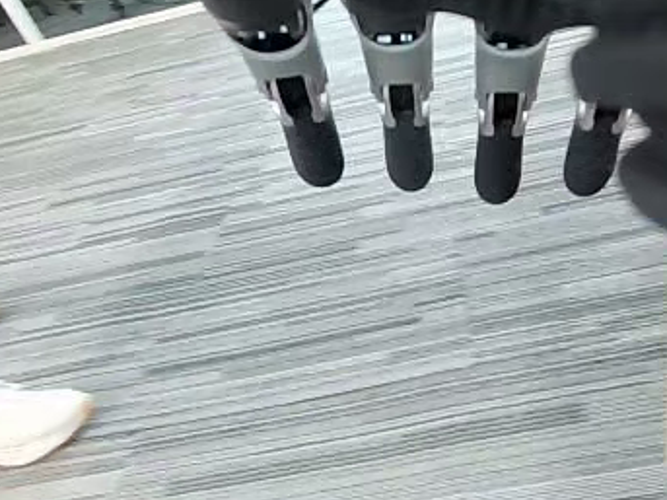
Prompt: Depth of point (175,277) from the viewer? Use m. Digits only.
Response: 1.004

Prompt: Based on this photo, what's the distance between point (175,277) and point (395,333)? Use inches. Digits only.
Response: 16.0

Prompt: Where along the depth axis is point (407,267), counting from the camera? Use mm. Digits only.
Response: 860

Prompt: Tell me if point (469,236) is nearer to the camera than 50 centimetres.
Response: no

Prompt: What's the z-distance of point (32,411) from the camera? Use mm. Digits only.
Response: 780

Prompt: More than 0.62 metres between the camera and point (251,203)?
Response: yes

